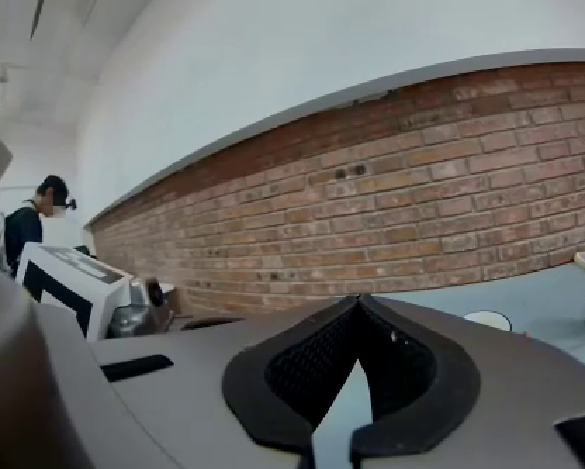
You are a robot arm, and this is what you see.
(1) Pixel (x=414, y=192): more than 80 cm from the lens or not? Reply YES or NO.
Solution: NO
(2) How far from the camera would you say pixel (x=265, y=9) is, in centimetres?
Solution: 55.3 cm
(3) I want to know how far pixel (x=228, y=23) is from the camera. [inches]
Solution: 25.8 in
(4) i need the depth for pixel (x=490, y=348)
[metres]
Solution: 0.050 m
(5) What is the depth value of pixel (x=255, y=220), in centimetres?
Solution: 93.6 cm
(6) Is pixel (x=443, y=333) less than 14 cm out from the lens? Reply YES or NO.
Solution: YES
